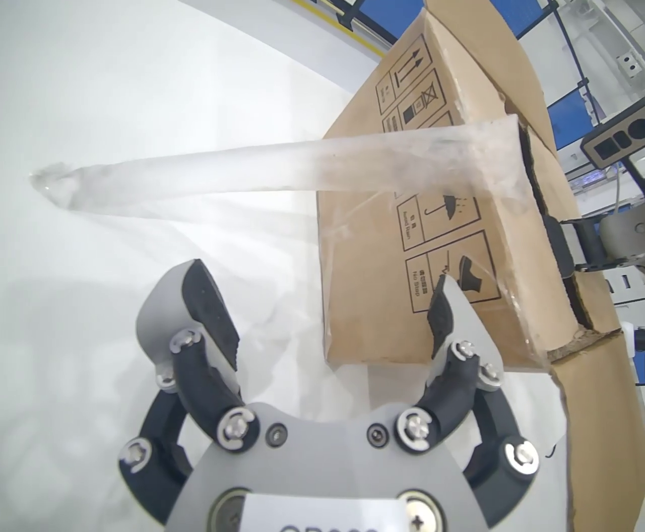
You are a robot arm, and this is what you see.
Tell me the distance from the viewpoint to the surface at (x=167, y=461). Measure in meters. around 0.066 meters
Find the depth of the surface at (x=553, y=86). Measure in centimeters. around 248.0 centimeters
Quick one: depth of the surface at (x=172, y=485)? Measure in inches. around 2.4 inches
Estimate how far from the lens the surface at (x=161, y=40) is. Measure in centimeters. around 21.8 centimeters
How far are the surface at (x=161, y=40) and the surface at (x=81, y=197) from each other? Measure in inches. around 7.5 inches
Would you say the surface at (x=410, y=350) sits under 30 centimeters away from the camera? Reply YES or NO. YES
